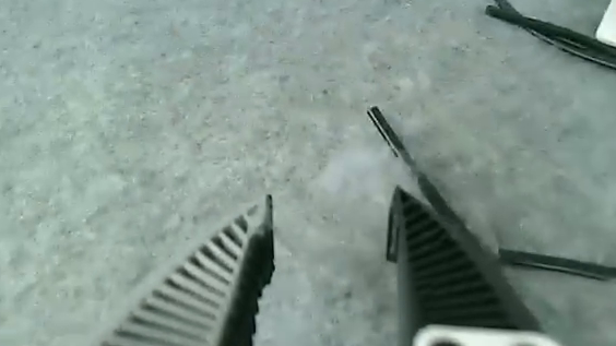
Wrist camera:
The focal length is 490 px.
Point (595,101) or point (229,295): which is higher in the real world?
point (229,295)

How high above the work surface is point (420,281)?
98 mm

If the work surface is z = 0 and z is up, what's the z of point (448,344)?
110 mm

